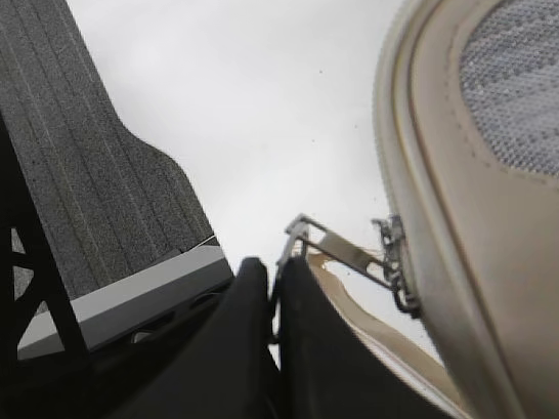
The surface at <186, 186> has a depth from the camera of 1.156 m.
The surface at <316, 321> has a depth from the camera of 0.089 m.
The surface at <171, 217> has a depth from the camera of 1.169 m.
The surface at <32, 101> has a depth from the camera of 1.352 m.
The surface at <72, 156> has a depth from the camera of 1.289 m.
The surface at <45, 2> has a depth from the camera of 1.346 m.
